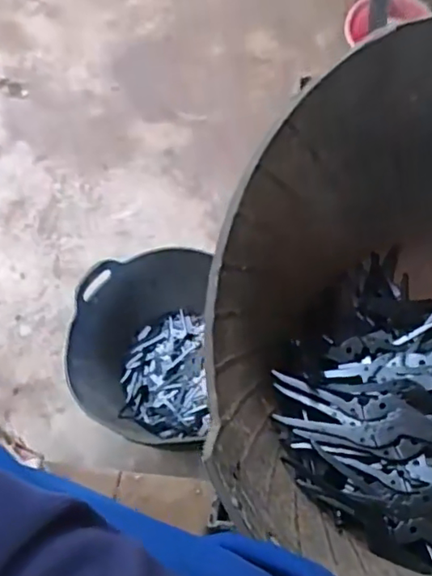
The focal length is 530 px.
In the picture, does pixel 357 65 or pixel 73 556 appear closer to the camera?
pixel 73 556

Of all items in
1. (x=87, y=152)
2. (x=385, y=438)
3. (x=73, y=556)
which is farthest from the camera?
(x=87, y=152)

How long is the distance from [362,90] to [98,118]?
1336mm

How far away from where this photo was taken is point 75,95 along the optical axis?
1.749m

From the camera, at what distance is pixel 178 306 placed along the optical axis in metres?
1.261

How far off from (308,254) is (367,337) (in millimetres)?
96

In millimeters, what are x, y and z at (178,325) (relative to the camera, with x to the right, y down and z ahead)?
(-79, 99, 1260)

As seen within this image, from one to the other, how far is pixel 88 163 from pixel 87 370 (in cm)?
69.7

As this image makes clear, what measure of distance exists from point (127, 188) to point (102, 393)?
24.26 inches

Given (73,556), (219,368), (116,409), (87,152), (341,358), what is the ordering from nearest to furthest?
1. (73,556)
2. (219,368)
3. (341,358)
4. (116,409)
5. (87,152)

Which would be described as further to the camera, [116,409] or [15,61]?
[15,61]

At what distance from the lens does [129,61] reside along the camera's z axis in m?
1.867

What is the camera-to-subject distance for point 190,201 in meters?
1.599

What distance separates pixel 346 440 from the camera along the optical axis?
436 mm

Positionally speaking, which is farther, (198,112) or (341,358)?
(198,112)

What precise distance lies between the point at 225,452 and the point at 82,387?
90.4 cm

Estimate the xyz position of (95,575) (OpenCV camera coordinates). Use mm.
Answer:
(-38, 87, 152)

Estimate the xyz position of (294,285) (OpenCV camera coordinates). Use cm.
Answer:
(7.6, 0.3, 51.9)

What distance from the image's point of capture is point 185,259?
3.937 feet

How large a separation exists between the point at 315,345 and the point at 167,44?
60.67 inches

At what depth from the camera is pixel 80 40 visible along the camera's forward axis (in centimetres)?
192.2

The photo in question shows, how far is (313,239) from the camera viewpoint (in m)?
0.507

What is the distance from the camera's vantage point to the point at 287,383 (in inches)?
19.08
